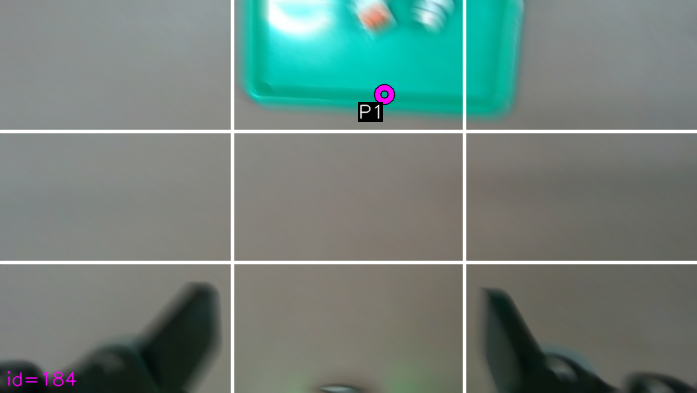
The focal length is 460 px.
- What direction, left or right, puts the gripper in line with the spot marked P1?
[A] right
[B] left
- A
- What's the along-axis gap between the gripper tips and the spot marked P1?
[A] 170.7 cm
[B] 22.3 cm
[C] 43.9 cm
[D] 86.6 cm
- C
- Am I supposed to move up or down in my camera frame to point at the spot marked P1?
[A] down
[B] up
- B
